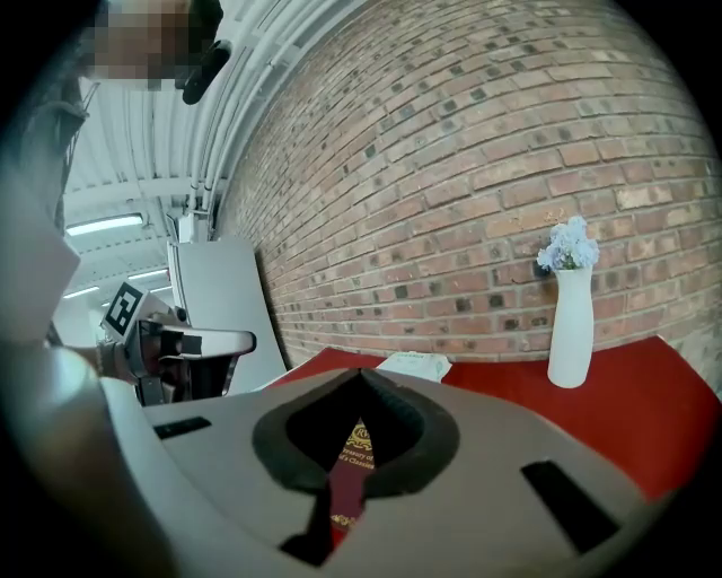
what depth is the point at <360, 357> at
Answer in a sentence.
That's 64.2 centimetres.
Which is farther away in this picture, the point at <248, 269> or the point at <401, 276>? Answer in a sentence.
The point at <248, 269> is the more distant one.
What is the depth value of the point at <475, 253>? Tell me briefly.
About 36.4 centimetres.
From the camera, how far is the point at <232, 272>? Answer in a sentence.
The depth is 94.4 centimetres.
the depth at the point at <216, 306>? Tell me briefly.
84.3 centimetres or so.
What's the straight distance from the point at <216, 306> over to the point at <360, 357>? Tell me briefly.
Straight line: 90.4 centimetres.
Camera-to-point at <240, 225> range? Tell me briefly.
Close to 138.1 centimetres.
